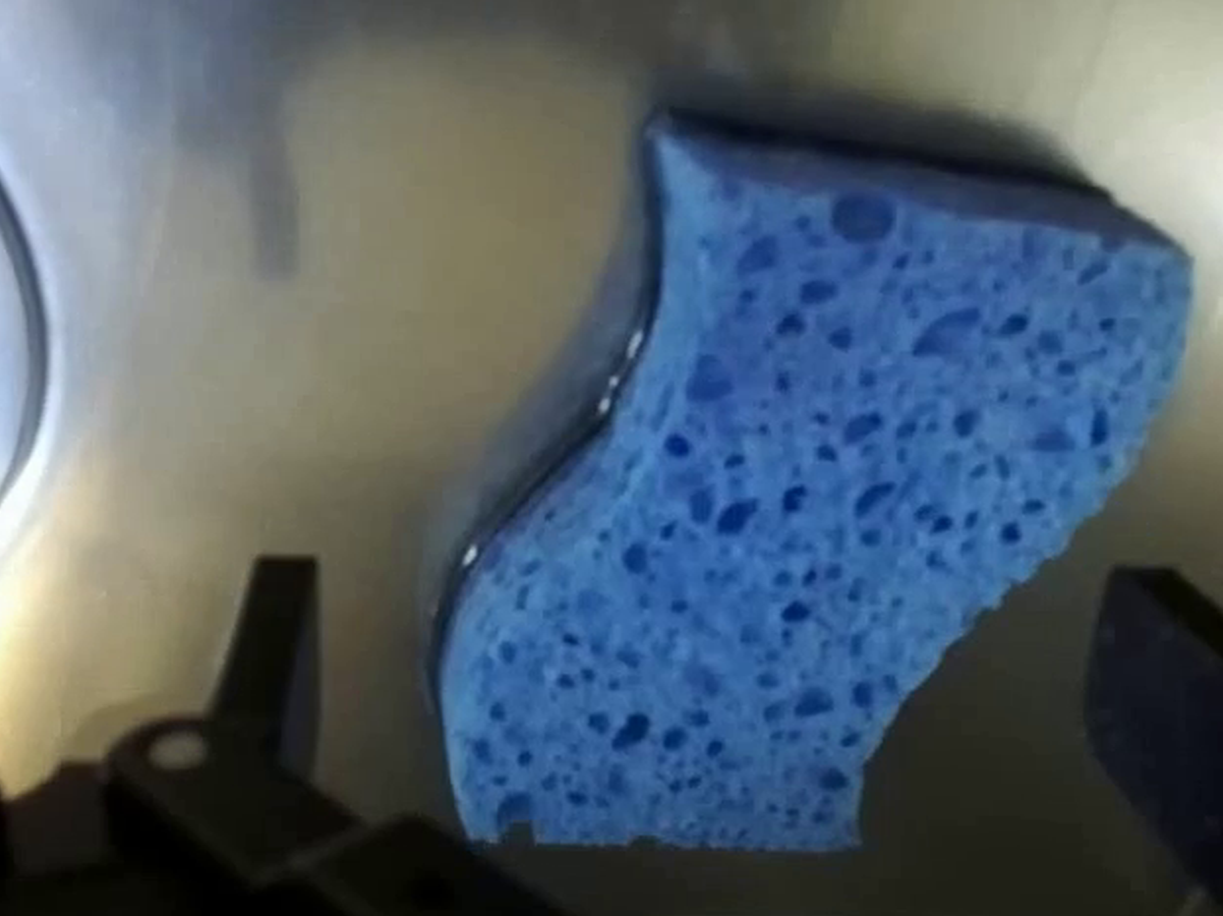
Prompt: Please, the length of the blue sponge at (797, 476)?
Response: 11.3 cm

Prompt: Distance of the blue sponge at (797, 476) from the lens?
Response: 18.8 cm

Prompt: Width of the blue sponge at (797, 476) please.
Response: 6.7 cm

